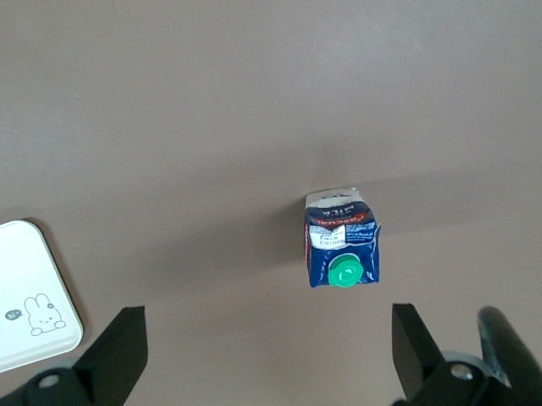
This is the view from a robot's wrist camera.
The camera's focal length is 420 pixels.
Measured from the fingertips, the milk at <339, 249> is 24.0 cm away.
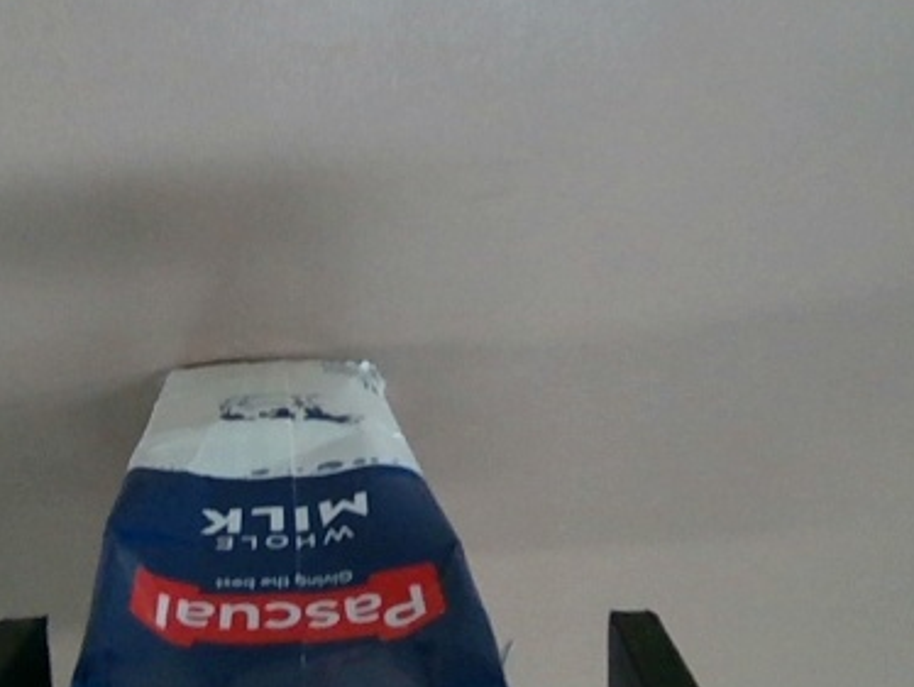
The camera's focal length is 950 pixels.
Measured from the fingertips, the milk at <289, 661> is 1.7 cm away.
